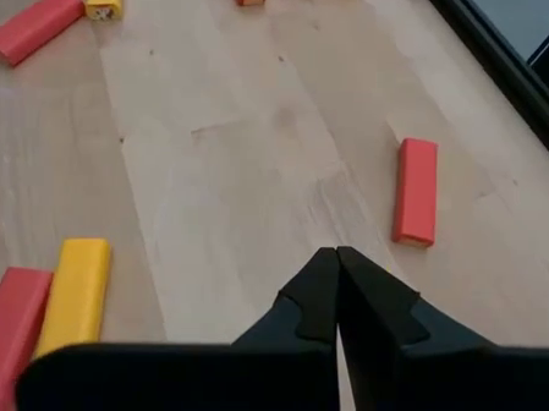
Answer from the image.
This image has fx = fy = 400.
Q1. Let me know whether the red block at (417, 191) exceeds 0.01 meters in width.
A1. Yes

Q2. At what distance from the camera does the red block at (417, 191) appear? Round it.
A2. About 0.26 meters from the camera.

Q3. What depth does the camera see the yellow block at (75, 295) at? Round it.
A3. It's about 0.20 meters away.

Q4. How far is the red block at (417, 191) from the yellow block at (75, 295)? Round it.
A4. approx 0.21 meters

